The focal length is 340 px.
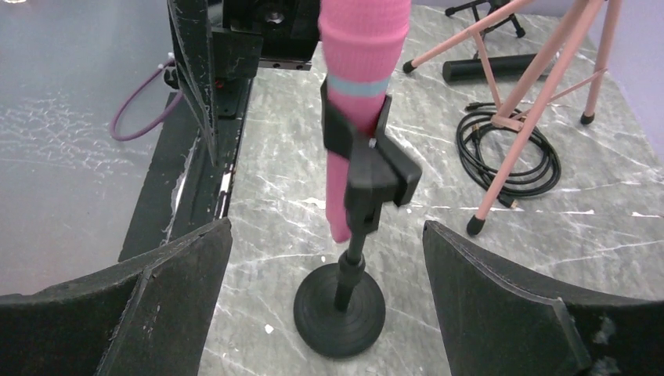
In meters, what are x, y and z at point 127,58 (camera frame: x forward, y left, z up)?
(0.598, 0.375, 0.228)

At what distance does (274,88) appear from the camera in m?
0.591

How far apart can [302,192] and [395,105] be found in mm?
234

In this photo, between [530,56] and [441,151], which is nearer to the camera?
[441,151]

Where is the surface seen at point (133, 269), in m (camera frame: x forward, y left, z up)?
(0.089, 0.054, -0.022)

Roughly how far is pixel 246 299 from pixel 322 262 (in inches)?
4.07

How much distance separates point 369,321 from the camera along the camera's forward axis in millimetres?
400

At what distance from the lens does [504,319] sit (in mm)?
76

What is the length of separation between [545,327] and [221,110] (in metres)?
0.555

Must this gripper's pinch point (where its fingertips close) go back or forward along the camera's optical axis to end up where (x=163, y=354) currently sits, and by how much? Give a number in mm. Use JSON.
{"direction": "back", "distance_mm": 56}

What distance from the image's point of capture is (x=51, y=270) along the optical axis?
41.0cm

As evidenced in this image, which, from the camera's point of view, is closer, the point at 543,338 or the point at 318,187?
the point at 543,338

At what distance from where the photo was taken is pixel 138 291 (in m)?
0.081

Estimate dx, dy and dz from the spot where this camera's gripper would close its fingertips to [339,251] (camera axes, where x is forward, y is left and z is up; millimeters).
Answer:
(303, -7, -67)

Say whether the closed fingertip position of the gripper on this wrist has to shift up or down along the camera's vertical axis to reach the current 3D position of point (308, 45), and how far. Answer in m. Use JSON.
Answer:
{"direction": "up", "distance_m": 0.132}

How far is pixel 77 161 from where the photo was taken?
487mm

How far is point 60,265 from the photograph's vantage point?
41.3 centimetres

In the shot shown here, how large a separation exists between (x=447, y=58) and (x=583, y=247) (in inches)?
16.12

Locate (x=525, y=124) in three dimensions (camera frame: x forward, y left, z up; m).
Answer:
(0.403, -0.223, 0.074)

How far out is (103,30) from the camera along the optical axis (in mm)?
630

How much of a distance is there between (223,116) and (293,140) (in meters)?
0.120

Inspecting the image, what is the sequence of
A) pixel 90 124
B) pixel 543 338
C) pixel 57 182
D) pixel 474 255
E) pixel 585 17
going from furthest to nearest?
pixel 90 124, pixel 57 182, pixel 585 17, pixel 474 255, pixel 543 338

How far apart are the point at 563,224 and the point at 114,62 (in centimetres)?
78.1

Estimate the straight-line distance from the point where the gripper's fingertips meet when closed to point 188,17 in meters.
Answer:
0.151

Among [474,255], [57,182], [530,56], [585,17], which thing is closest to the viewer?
[474,255]

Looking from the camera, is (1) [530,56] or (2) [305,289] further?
(1) [530,56]

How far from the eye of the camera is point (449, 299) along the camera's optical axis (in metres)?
0.114
